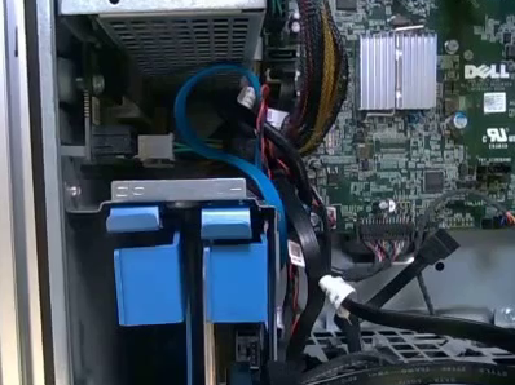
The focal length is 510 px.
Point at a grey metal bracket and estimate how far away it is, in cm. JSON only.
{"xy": [180, 187], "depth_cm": 16.6}
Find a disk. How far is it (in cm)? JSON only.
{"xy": [215, 344], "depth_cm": 17.7}
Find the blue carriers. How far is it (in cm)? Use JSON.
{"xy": [236, 282], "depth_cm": 16.9}
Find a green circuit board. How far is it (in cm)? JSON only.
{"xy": [489, 80], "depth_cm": 29.4}
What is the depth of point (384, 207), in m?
0.29
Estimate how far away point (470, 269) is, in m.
0.32
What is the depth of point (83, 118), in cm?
18.3
